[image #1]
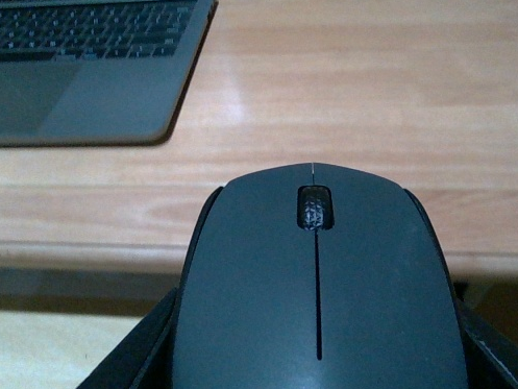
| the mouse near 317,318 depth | 2.9 inches |
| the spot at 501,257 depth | 7.4 inches |
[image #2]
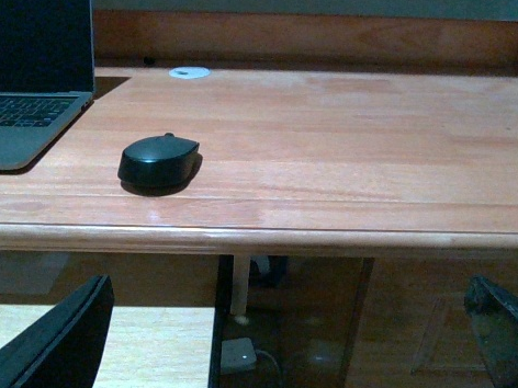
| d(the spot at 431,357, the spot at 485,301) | 14.0 inches |
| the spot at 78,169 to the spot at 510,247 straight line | 14.2 inches |
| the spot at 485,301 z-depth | 3.8 inches |
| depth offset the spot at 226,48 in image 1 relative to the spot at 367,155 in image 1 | 3.8 inches |
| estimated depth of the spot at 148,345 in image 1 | 2.9 inches |
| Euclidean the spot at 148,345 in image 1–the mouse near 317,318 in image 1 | 1.2 inches |
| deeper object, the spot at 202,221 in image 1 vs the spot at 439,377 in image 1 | the spot at 202,221 in image 1 |
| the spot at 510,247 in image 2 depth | 13.0 inches |
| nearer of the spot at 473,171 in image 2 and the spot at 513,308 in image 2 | the spot at 513,308 in image 2 |
